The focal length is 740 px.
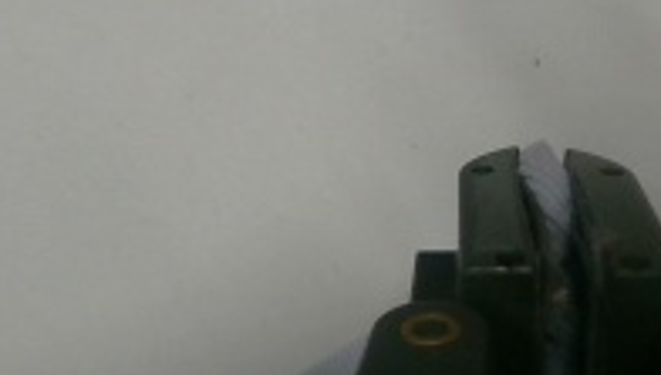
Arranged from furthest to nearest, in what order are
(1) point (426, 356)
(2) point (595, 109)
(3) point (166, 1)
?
(3) point (166, 1) → (2) point (595, 109) → (1) point (426, 356)

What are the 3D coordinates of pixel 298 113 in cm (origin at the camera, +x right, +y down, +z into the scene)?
(-0.6, -1.7, 16.7)

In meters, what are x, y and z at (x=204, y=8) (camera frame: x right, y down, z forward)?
(-0.029, -0.042, 0.179)

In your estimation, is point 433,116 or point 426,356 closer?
point 426,356

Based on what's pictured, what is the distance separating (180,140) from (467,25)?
69mm

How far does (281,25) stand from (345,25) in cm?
1.5

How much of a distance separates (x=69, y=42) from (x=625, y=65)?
128 mm

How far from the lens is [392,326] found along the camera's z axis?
2.93 inches

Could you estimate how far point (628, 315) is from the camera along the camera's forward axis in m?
0.074

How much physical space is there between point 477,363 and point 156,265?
107mm

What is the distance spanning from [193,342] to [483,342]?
0.317 ft

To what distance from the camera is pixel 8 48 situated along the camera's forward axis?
0.603ft

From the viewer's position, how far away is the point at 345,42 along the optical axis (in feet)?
0.562

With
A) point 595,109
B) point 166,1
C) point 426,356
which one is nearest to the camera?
point 426,356

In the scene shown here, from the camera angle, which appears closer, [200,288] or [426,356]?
[426,356]

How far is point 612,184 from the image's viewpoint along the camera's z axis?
98 millimetres

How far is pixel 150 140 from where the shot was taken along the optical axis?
171 mm

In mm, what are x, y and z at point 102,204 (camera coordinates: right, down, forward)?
(-47, 4, 168)

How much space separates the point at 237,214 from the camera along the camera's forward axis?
162mm

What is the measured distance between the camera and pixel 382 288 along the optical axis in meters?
0.152

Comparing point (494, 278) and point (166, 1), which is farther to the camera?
point (166, 1)

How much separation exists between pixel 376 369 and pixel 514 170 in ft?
0.171

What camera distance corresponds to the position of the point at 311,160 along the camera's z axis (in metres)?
0.164
